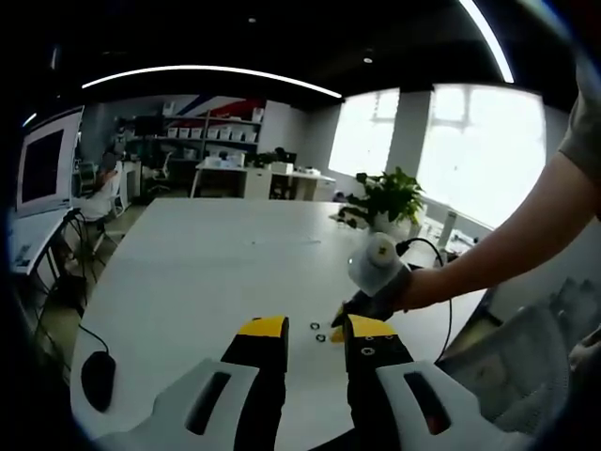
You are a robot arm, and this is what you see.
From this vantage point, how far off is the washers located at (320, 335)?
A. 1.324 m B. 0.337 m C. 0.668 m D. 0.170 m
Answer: B
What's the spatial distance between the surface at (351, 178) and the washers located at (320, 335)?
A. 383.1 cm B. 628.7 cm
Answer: A
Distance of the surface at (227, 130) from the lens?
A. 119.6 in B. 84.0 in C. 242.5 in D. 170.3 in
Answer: D
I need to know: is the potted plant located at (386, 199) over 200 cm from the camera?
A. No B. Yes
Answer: A
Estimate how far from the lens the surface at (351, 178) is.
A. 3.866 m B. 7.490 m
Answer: A
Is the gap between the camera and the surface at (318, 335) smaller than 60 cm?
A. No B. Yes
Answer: B
